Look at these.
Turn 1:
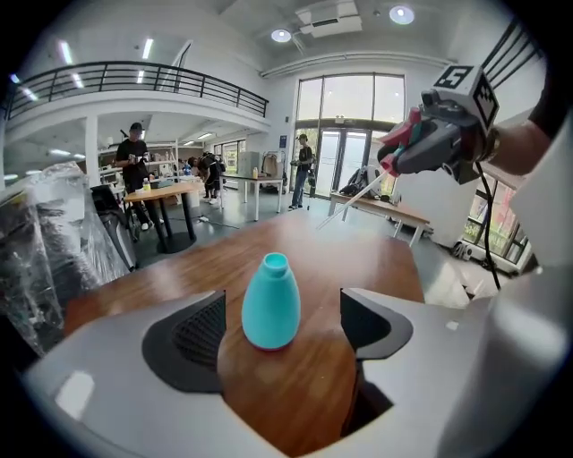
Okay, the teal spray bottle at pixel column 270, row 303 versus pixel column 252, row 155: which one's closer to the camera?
Looks like the teal spray bottle at pixel column 270, row 303.

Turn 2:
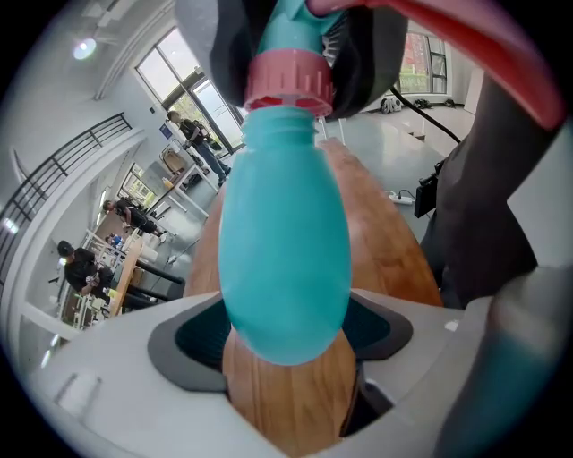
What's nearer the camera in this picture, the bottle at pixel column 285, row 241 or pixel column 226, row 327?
The bottle at pixel column 285, row 241 sits closer.

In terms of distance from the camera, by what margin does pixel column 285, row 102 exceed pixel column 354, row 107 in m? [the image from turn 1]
0.81 m more distance.

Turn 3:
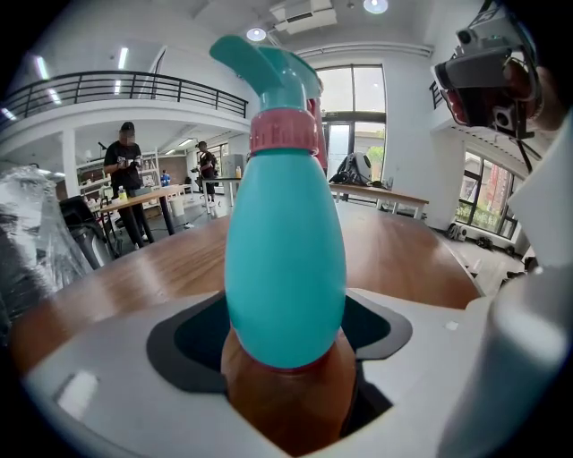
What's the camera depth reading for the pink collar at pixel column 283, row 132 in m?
It's 0.07 m away.

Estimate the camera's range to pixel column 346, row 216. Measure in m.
I'd estimate 0.39 m.

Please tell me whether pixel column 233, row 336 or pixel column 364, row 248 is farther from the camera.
It would be pixel column 364, row 248.

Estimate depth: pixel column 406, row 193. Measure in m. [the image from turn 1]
Roughly 2.75 m.

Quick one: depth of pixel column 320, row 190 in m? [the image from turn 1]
About 4.37 m from the camera.

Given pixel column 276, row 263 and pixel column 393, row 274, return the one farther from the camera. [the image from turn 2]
Pixel column 393, row 274, by depth.

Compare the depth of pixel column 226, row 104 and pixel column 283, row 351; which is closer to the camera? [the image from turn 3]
Pixel column 283, row 351, by the look of it.

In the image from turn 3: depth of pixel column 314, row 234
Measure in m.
0.07 m, roughly.

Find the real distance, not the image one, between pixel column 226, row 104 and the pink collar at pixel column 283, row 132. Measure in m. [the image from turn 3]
Just about 5.43 m.

